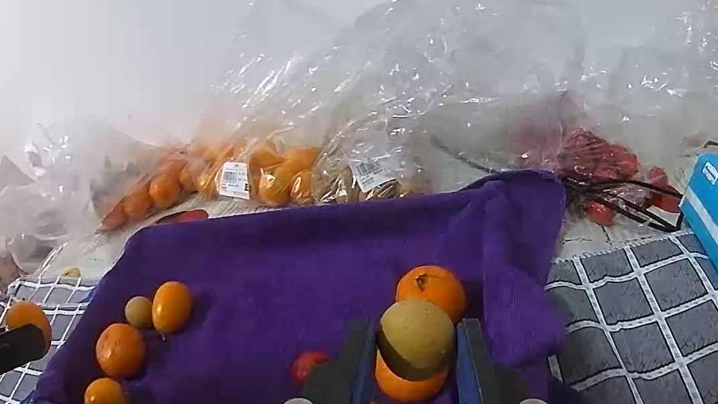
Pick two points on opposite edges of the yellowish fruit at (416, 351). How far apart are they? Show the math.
Physical span ≈ 2.4 cm
Edges: (416, 299), (416, 380)
Span in the image = 380 - 299 = 81 px
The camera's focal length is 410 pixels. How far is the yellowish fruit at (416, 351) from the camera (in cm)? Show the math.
Distance from the camera = focal length * physical span / span in the image = 410 * 2.4 / 81 = 12.1 cm
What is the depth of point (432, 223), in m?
0.318
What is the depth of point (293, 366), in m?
0.232
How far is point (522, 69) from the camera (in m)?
0.257
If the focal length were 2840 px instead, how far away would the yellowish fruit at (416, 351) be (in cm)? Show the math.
Distance from the camera = focal length * physical span / span in the image = 2840 * 2.4 / 81 = 84.1 cm
